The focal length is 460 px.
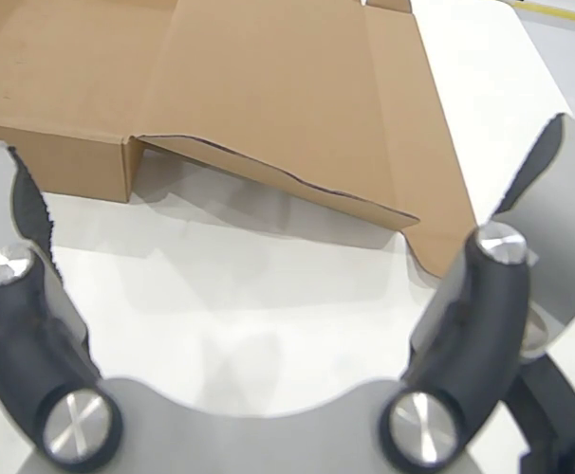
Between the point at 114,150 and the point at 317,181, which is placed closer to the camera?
the point at 114,150

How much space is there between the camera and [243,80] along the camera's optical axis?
329 mm

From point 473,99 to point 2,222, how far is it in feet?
1.522

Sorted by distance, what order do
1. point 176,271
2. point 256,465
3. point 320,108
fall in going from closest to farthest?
point 256,465
point 176,271
point 320,108

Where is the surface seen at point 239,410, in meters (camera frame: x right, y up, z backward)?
(-0.026, -0.093, -0.274)

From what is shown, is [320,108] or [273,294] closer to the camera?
[273,294]

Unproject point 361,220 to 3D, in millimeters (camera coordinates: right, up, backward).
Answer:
(57, 13, -353)

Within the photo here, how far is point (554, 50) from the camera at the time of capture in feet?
6.781

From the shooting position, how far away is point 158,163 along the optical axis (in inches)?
13.34

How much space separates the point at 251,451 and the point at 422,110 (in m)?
0.413

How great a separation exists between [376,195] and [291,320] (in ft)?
0.356

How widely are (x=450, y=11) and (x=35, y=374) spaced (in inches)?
23.97

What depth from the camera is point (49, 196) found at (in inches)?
12.09

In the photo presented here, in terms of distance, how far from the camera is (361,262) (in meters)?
0.335

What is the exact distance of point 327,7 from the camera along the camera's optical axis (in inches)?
17.87

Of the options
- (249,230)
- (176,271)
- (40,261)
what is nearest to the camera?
(40,261)

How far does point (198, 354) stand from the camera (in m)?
0.283

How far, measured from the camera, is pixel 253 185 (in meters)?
0.348

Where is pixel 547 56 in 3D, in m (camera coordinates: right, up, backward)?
(1.226, 0.823, -2.027)

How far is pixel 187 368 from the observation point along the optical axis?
279 mm

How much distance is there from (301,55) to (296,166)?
0.131 metres

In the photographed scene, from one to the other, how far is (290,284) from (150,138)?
0.132 meters

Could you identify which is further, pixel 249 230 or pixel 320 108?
pixel 320 108
